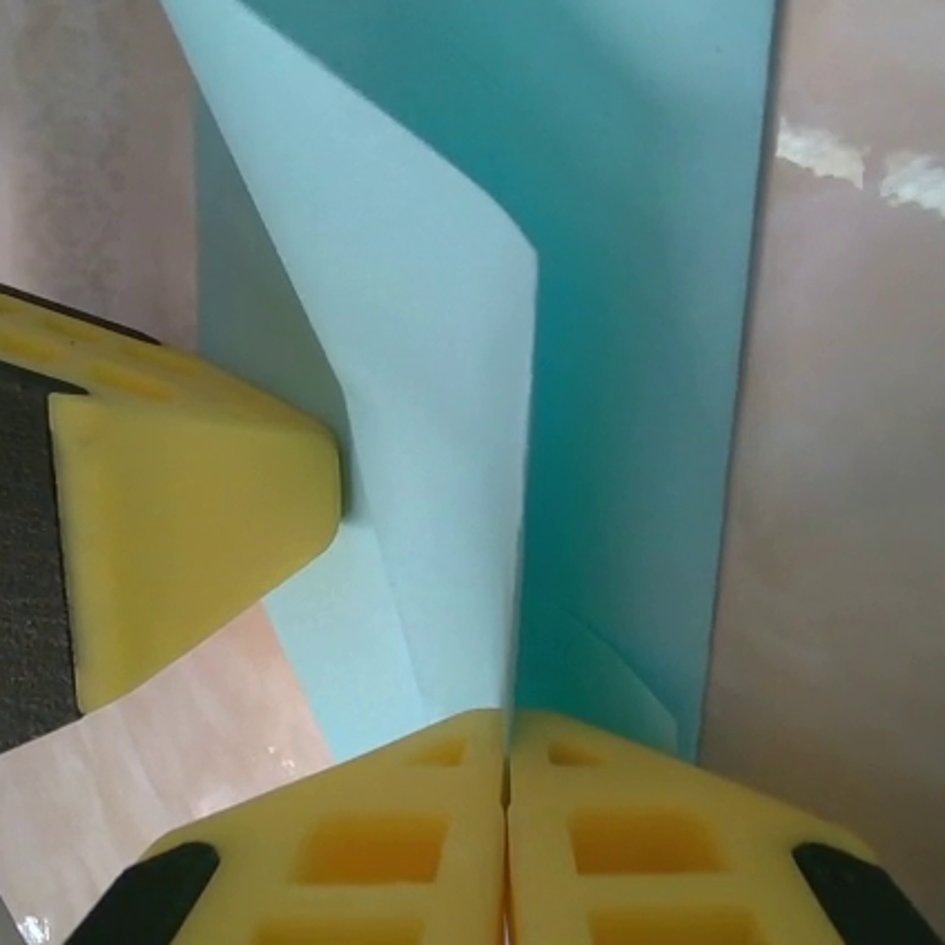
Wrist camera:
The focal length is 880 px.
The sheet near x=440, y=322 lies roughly 0.048 m from the fingertips.
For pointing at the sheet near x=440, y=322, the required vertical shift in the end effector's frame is up.
